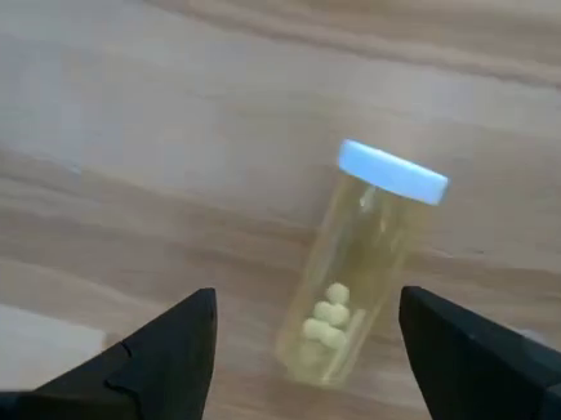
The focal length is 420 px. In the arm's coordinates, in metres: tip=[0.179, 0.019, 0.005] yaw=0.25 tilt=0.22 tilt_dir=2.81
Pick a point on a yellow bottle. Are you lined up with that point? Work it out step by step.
Yellow bottle: at (360, 266)
Spot straight below the gripper: (320, 279)
Error right in the picture ≈ 0.011 m
Error up in the picture ≈ 0.004 m
Picture right, in the arm's axes = (cos(yaw), sin(yaw)) = (cos(0.25), sin(0.25)) = (0.969, 0.247)
Picture up, in the arm's axes = (-sin(yaw), cos(yaw)) = (-0.247, 0.969)
Move = error right × picture right + error up × picture up = 0.011 × (0.969, 0.247) + 0.004 × (-0.247, 0.969) = (0.010, 0.007) m
Target = tip + move = (0.179, 0.019) + (0.010, 0.007) = (0.189, 0.026) m
Distance to move = √(0.010² + 0.007²) = 0.012 m
Lined up (within 0.02 m)? 0.012 < 0.02, so yes
